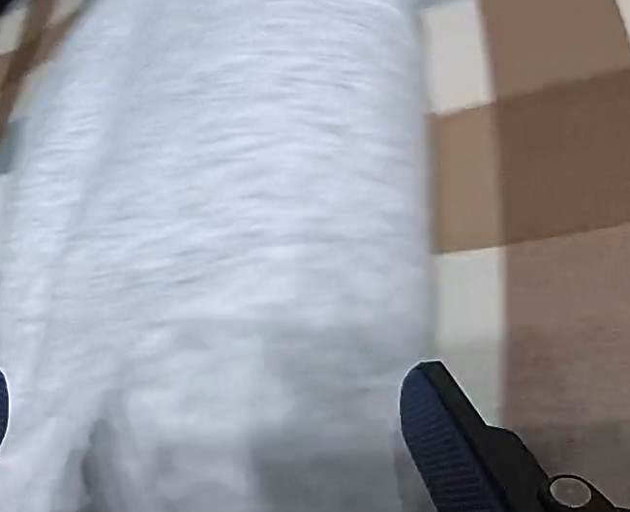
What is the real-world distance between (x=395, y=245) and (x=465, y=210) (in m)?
0.052

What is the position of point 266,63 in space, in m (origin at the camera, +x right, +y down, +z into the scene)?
(-0.014, -0.061, 0.183)

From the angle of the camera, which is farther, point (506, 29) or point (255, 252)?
point (506, 29)

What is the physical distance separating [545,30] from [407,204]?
10.5cm

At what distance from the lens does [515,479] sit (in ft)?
0.280

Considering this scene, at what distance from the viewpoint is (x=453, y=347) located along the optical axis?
0.194 metres

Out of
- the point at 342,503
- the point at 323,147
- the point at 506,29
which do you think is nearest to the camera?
the point at 342,503

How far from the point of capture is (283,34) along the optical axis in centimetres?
18.7

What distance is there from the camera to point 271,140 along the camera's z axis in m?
0.173

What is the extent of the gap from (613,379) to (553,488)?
97 millimetres

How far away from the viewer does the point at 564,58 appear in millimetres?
205

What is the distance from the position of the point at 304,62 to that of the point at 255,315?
0.082m

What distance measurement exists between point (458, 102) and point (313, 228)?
0.100 meters

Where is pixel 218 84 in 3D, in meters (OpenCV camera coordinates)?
(-0.030, -0.055, 0.185)

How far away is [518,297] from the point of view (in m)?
0.187

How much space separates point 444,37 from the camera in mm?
241

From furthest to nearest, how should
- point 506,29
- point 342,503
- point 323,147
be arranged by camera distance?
1. point 506,29
2. point 323,147
3. point 342,503

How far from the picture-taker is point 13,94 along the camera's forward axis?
0.485 metres

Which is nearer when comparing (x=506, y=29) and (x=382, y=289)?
(x=382, y=289)

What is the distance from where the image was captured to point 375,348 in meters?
0.154

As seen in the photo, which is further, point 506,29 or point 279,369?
point 506,29

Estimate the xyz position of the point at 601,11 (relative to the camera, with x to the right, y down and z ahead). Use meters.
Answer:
(0.117, -0.091, 0.202)
